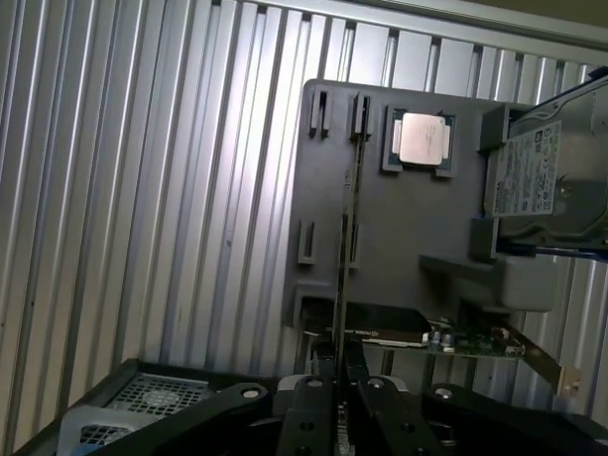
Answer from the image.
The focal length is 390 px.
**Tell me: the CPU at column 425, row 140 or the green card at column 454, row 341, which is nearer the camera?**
green card

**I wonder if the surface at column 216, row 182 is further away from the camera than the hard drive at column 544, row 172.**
Yes

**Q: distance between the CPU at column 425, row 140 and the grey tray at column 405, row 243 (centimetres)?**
8.9

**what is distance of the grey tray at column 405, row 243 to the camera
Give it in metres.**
0.341

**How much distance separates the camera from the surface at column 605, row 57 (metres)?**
0.360

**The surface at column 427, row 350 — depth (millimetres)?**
271

